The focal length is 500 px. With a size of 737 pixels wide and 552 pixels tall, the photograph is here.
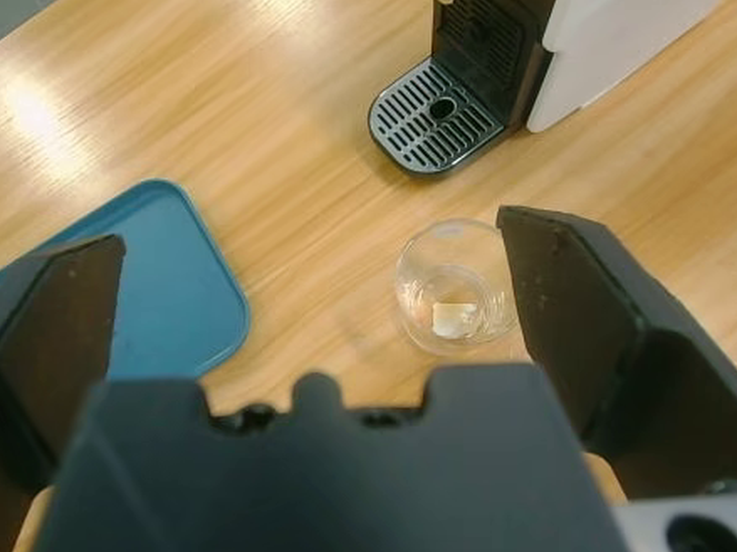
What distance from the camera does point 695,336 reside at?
2.99 inches

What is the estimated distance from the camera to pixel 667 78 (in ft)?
1.303

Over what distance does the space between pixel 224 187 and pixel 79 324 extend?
1.072ft

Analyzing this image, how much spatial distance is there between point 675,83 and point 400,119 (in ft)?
0.680

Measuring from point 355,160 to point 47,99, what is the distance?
0.999 ft

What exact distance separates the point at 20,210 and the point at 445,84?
0.376 m

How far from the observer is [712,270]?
1.170 ft

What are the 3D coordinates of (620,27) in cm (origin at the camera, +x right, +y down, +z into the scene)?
(15.0, -14.9, 31.4)

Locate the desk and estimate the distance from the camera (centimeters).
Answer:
(269,37), 43.9 centimeters

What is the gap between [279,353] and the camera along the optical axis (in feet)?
1.187

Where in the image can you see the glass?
(454, 286)

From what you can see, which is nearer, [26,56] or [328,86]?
[328,86]

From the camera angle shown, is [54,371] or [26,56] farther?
[26,56]

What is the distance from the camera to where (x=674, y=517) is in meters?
0.051

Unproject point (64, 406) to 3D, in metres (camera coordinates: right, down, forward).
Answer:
(-0.055, 0.024, 0.084)

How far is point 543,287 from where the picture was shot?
10.7 centimetres

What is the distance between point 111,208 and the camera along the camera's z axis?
0.394 m

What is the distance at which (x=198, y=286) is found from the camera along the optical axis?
37.8 centimetres

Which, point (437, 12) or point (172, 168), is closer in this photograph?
point (437, 12)
